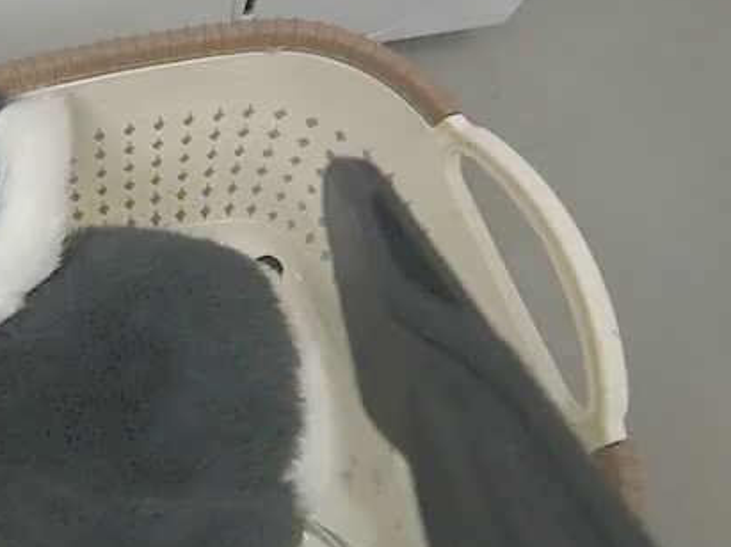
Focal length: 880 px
the basket at (178,50) depth value (mm)	307
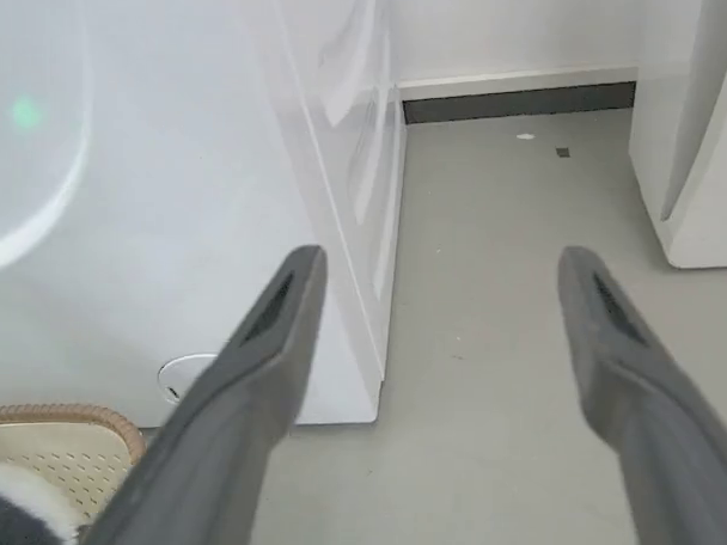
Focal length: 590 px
pixel (98,142) depth value (mm)	324
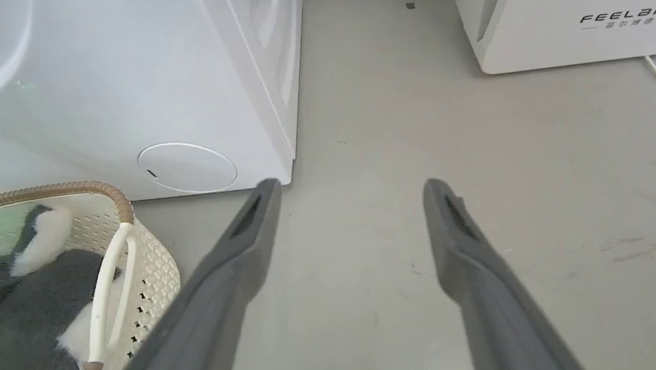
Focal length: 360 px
pixel (439,44) depth value (mm)	625
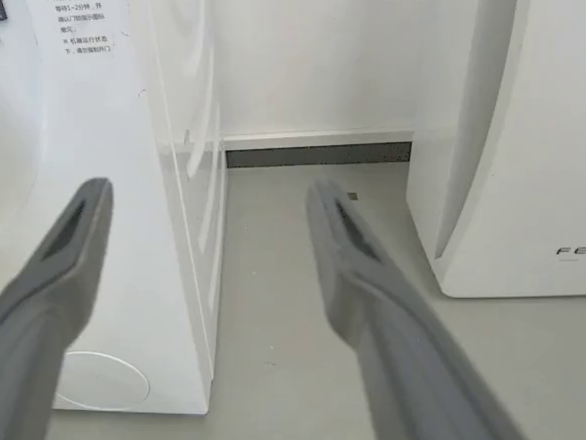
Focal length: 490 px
pixel (7,224) depth value (mm)	375
